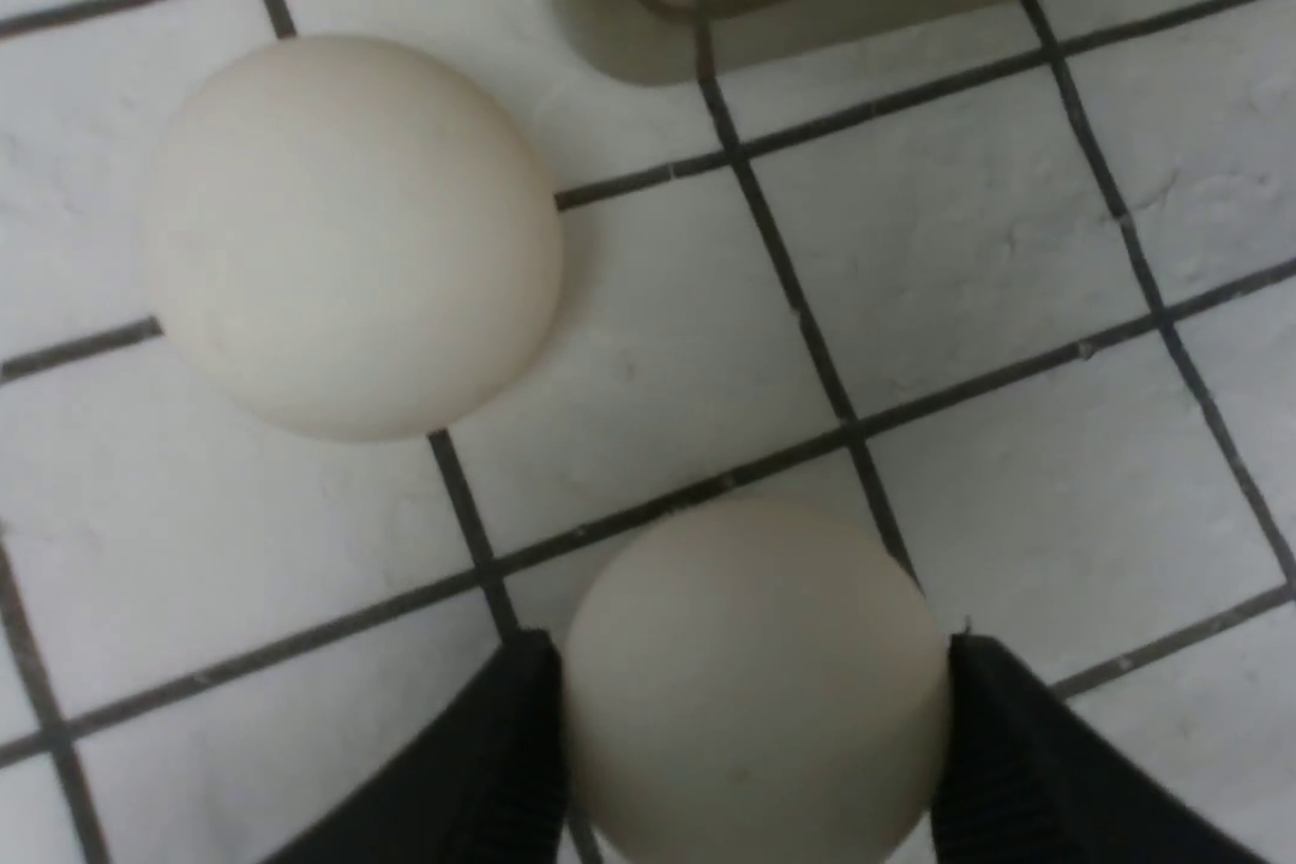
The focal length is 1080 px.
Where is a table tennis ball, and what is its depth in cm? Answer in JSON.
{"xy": [759, 661], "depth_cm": 9.8}
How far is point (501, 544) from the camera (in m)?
0.129
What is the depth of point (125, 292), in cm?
12.6
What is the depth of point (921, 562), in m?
0.137
